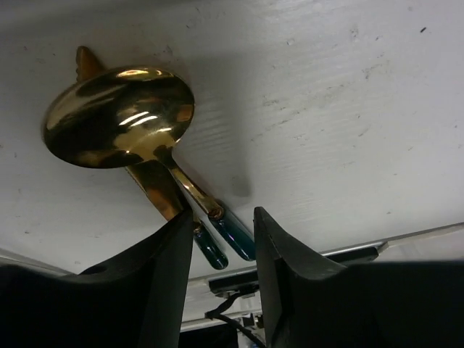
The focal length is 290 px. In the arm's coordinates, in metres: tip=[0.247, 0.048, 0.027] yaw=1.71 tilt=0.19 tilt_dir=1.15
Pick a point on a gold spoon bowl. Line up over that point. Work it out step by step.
Gold spoon bowl: at (119, 116)
Where the gripper would land: (222, 205)
Gap right in the image ≈ -0.027 m
Gap up in the image ≈ 0.076 m
Image right, in the arm's axes = (cos(yaw), sin(yaw)) = (cos(1.71), sin(1.71)) = (-0.139, 0.990)
Image up, in the arm's axes = (-sin(yaw), cos(yaw)) = (-0.990, -0.139)
Move = gap right * image right + gap up * image up = -0.027 * (-0.139, 0.990) + 0.076 * (-0.990, -0.139) = (-0.071, -0.037) m
New position = tip + move = (0.247, 0.048) + (-0.071, -0.037) = (0.176, 0.011) m
Distance to move = sqrt((-0.071)^2 + (-0.037)^2) = 0.080 m
Lined up before moving (within 0.02 m)? 0.080 >= 0.02, so no
